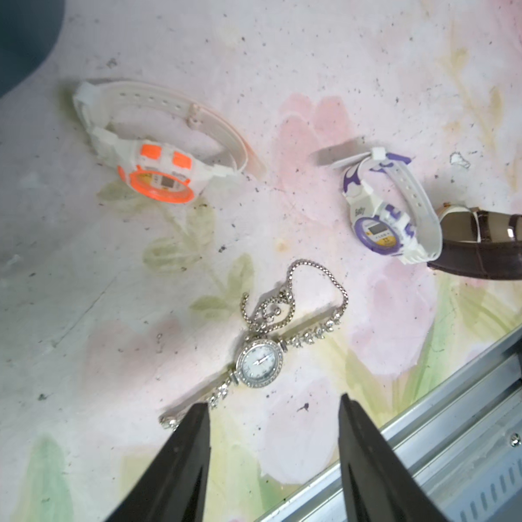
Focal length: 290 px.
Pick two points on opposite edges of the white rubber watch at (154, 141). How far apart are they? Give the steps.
True size ≈ 4.8 cm
Edge pixels: (131, 188), (178, 93)
Apparent size = √((178 - 131)² + (188 - 93)²) = 106 px
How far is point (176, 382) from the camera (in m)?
0.15
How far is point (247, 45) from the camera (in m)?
0.14
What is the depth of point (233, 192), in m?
0.15
